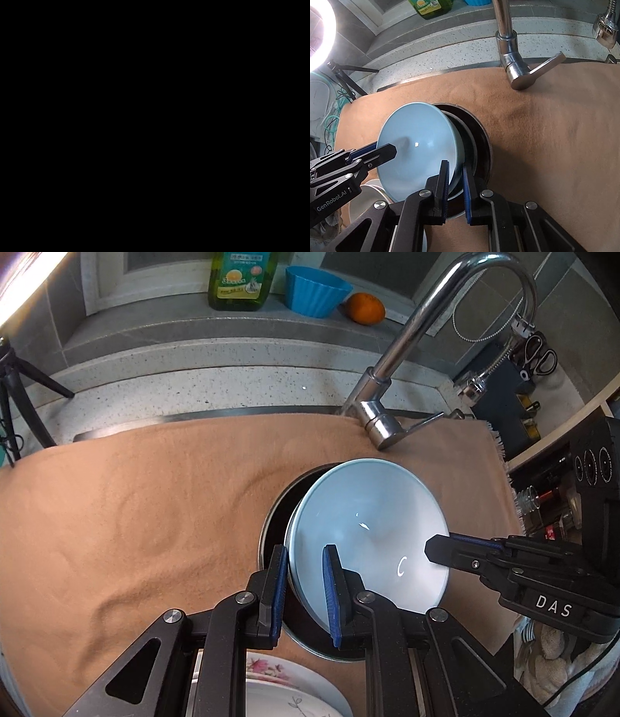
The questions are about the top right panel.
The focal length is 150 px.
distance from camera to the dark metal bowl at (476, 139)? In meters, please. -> 0.157 m
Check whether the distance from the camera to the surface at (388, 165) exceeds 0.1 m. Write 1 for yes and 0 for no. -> 1
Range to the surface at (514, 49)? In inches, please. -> 8.0 in
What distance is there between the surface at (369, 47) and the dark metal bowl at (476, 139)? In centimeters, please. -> 52.3 cm
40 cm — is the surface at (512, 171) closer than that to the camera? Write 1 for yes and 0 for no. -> 1
